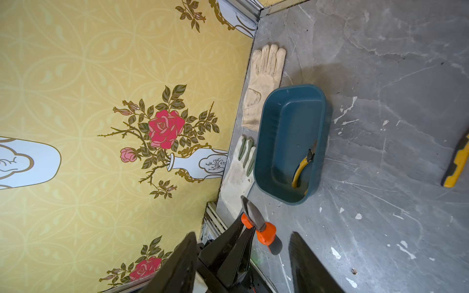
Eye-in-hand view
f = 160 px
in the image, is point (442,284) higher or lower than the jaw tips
Point (442,284) is lower in the image.
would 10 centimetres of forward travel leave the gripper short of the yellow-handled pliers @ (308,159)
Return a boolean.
True
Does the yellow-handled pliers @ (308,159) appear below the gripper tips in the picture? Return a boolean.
False.
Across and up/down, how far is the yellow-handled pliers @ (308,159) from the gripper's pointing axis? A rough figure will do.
It's 0.16 metres to the right and 0.10 metres down in the gripper's frame.
